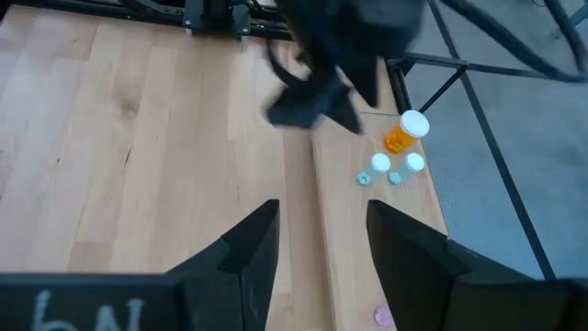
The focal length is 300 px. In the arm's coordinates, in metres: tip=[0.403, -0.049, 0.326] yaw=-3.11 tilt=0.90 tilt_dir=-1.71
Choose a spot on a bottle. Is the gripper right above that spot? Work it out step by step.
Bottle: at (411, 129)
Where the gripper would land: (248, 297)
Gap right in the image ≈ 0.213 m
Gap up in the image ≈ 0.221 m
Image right, in the arm's axes = (cos(yaw), sin(yaw)) = (cos(-3.11), sin(-3.11)) = (-1.000, -0.032)
Image up, in the arm's axes = (-sin(yaw), cos(yaw)) = (0.032, -1.000)
Move = gap right · image right + gap up · image up = 0.213 · (-1.000, -0.032) + 0.221 · (0.032, -1.000) = (-0.206, -0.228) m
Goal = tip + move = (0.403, -0.049) + (-0.206, -0.228) = (0.197, -0.277) m
Distance to move = √((-0.206)² + (-0.228)²) = 0.307 m
Lined up (within 0.02 m)? 0.307 ≥ 0.02, so no
